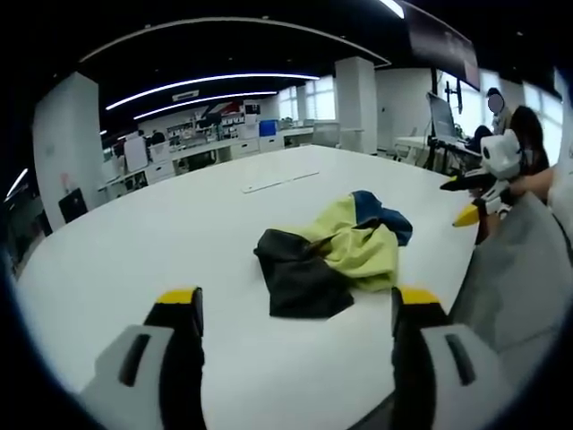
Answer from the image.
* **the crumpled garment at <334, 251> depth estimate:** 27.1 cm.
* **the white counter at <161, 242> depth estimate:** 35.8 cm.
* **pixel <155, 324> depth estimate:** 5.6 cm.
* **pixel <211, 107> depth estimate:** 561.3 cm.
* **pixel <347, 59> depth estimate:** 355.8 cm.
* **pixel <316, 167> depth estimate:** 77.9 cm.
